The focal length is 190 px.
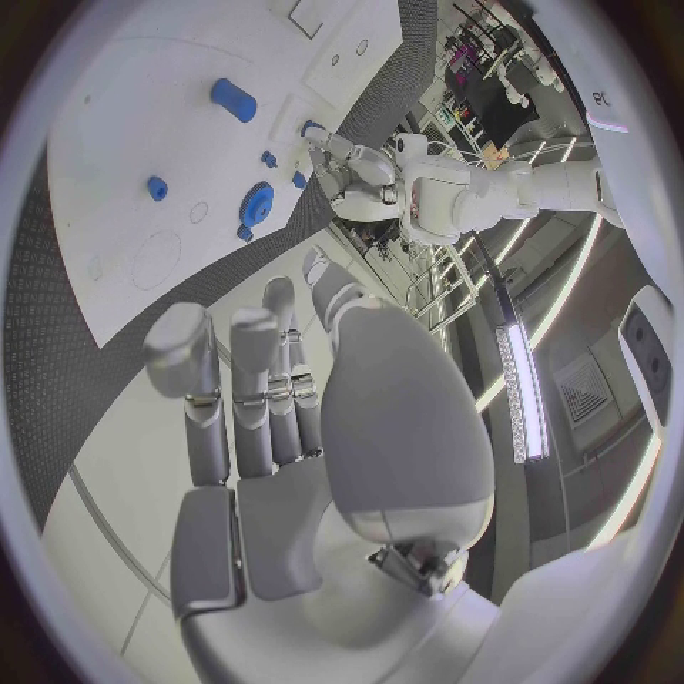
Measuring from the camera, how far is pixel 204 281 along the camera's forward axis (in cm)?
28.0

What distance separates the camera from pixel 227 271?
33.4 cm

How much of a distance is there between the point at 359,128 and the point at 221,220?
1.155 feet

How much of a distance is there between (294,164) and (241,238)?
13.2 cm

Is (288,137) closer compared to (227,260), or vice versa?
(288,137)

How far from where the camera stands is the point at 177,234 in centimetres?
15.8

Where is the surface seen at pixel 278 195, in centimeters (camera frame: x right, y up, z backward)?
(-10.1, 21.1, -29.9)

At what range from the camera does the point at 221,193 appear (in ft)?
0.59

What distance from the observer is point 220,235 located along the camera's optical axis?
0.769ft

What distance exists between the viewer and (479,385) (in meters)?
2.12

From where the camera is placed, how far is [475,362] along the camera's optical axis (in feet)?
7.52

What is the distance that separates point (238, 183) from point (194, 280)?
0.14 m

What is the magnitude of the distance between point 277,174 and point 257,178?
0.04 meters

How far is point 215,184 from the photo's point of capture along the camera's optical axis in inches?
6.42

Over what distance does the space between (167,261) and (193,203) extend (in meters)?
0.06

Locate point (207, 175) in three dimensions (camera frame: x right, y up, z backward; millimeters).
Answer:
(-132, 139, -144)

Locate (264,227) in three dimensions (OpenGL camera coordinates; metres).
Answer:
(-0.139, 0.182, -0.339)

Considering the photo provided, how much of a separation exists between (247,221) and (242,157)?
0.09 meters

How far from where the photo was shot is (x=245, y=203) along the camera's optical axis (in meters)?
0.23
